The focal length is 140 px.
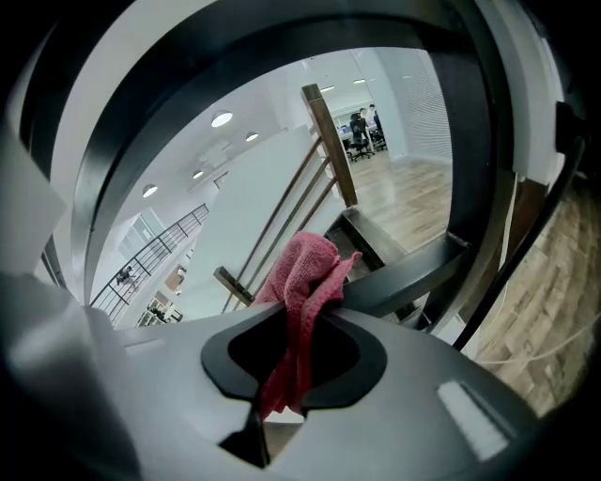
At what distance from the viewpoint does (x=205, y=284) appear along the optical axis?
1923mm

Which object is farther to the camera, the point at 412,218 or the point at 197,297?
the point at 197,297

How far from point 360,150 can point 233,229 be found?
3.226 metres

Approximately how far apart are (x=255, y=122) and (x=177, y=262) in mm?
5724

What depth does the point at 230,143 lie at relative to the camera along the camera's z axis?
4.448 meters

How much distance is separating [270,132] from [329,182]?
5.208 m

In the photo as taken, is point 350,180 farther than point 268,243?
No

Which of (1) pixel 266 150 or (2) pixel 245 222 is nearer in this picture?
(1) pixel 266 150

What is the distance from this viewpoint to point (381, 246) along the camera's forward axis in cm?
81.6

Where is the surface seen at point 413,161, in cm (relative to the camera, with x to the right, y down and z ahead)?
(181.6, -118.4, 175.1)

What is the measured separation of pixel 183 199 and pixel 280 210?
6352 millimetres

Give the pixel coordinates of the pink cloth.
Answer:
(305, 267)

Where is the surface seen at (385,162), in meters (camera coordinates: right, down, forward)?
(1.540, -1.303, 2.169)

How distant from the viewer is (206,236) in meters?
1.532

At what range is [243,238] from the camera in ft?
5.145

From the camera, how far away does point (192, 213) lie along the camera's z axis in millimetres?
5327

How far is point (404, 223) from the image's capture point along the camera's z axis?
2.906 feet

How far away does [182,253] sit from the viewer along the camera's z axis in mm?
4206
